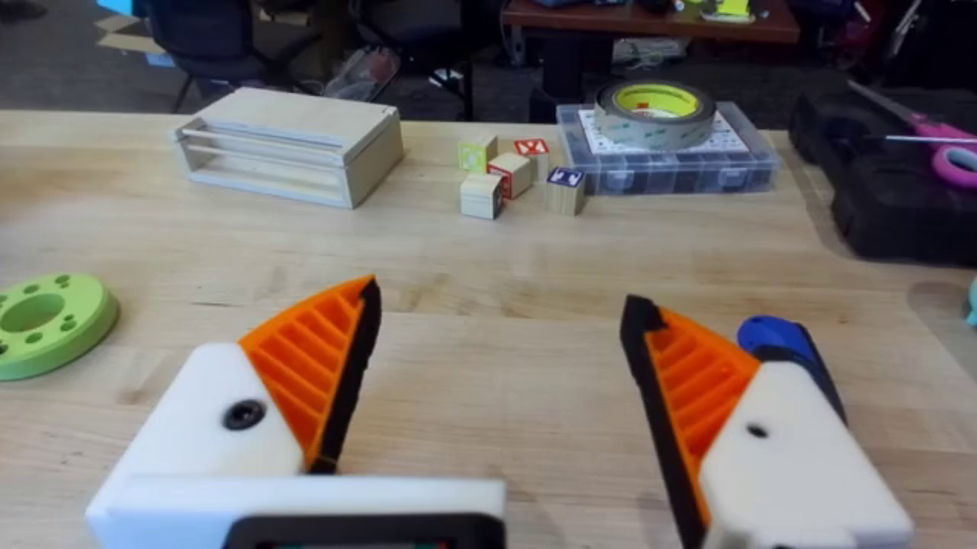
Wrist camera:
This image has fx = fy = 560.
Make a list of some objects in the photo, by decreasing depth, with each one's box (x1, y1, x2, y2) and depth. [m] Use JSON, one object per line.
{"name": "black office chair", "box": [147, 0, 319, 113], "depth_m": 1.941}
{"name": "tape roll", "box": [594, 81, 716, 149], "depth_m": 0.557}
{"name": "wooden letter block", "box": [458, 134, 498, 174], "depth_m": 0.546}
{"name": "wooden letter block", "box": [514, 139, 550, 181], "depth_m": 0.531}
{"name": "wooden box", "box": [173, 88, 403, 209], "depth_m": 0.508}
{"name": "clear plastic organizer box", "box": [557, 102, 780, 195], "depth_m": 0.506}
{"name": "wooden letter block", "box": [488, 152, 533, 200], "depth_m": 0.503}
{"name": "wooden letter block", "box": [543, 168, 585, 215], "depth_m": 0.483}
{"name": "wooden letter block", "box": [459, 174, 504, 220], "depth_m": 0.482}
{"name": "black plastic case", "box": [789, 92, 977, 267], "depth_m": 0.416}
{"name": "green plastic disc", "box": [0, 273, 119, 381], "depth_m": 0.372}
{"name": "blue screwdriver handle", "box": [737, 316, 847, 422], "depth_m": 0.343}

